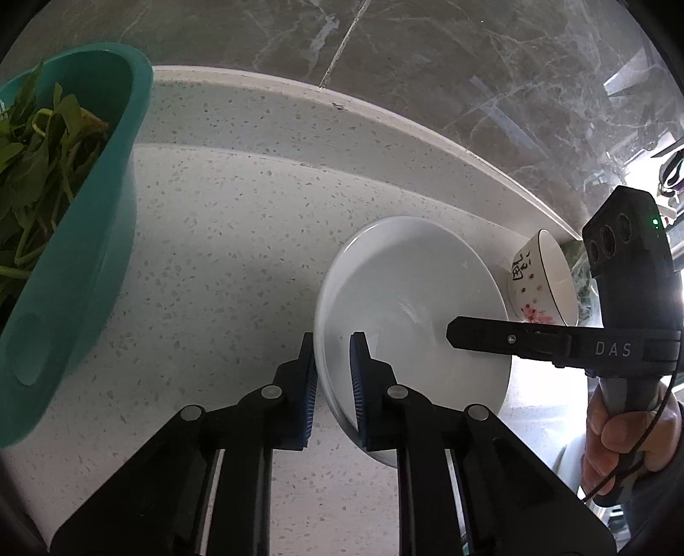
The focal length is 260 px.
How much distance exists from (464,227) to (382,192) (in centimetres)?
10.0

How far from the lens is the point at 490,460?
0.047m

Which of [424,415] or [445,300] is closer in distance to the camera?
[424,415]

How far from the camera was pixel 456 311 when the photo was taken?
156 millimetres

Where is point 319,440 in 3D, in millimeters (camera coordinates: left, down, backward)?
(8, 84, -121)

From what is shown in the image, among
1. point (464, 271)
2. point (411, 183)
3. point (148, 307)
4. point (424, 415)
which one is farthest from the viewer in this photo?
point (411, 183)

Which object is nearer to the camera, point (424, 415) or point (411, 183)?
point (424, 415)

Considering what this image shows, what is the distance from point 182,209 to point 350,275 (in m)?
0.105

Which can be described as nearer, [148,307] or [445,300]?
[148,307]

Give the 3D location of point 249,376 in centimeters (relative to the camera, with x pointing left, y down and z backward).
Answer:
(4.1, 4.7, -11.8)

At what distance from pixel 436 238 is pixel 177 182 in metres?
0.159

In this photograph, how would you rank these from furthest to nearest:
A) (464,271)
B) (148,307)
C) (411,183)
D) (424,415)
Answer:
(411,183) > (464,271) > (148,307) > (424,415)

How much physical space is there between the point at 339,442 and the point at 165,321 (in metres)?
0.110

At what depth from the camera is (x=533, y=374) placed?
238mm

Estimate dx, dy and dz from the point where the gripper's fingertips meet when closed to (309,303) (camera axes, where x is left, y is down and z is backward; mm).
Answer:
(13, -22, -19)

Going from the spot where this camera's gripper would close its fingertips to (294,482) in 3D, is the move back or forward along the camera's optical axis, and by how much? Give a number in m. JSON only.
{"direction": "back", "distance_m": 0.026}

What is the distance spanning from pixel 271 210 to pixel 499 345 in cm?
16.1

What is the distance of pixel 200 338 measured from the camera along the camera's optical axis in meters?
0.115

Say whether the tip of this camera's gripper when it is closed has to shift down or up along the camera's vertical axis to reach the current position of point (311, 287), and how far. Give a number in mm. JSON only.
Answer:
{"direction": "up", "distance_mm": 30}

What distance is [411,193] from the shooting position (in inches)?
9.06

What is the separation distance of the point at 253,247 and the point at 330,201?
0.228 feet

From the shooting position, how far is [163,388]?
97 millimetres

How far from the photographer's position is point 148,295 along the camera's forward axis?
0.110 meters

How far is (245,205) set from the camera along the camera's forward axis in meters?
0.154

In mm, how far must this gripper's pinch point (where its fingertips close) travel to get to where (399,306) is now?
49

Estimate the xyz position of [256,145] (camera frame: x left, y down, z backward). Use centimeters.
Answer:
(5.4, -9.5, -16.6)

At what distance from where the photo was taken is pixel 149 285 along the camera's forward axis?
11.2 centimetres
